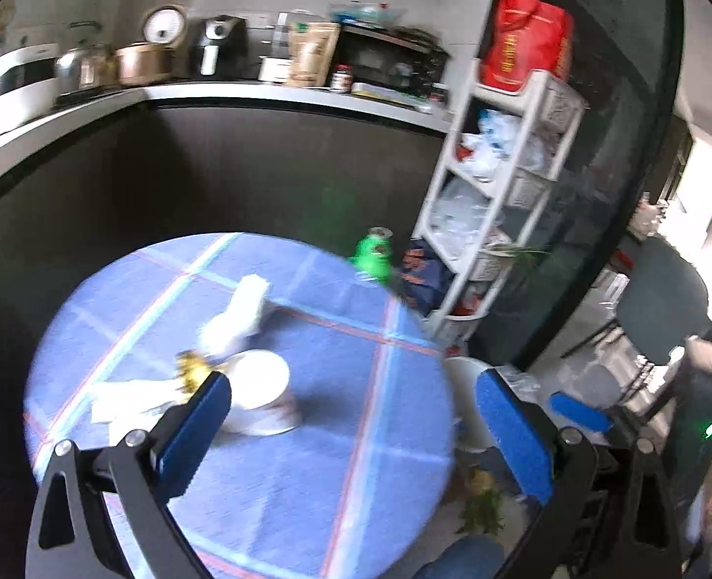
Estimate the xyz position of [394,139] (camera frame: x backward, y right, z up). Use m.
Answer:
(-1.097, 0.154, 0.595)

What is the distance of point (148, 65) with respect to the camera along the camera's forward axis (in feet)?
2.282

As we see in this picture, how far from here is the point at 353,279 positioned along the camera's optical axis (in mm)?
500

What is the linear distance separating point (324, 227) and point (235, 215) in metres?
0.378

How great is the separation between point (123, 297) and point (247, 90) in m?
0.851

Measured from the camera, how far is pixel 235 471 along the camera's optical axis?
23.4cm

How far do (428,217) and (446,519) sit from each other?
105.1cm

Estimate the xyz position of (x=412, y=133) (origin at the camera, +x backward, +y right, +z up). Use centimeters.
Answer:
(-109.5, 22.8, 62.5)

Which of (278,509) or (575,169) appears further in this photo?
(575,169)

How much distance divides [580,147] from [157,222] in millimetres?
1549

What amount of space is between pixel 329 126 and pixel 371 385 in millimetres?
978

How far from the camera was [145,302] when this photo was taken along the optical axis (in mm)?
356

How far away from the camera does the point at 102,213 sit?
2.064ft

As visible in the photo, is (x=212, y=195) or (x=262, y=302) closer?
(x=262, y=302)

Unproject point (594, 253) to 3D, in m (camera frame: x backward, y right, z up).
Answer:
(-0.672, 0.687, 0.101)

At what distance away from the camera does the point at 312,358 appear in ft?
1.194

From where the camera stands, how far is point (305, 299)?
0.443 metres

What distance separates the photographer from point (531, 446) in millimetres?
69

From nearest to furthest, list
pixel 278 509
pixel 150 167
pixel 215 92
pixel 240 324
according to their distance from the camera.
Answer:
pixel 278 509, pixel 240 324, pixel 215 92, pixel 150 167

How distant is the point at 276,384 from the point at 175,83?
1146 millimetres

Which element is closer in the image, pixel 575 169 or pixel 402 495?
pixel 402 495

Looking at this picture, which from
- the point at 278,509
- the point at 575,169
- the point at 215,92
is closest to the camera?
the point at 278,509

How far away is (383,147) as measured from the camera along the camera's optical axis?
1108mm
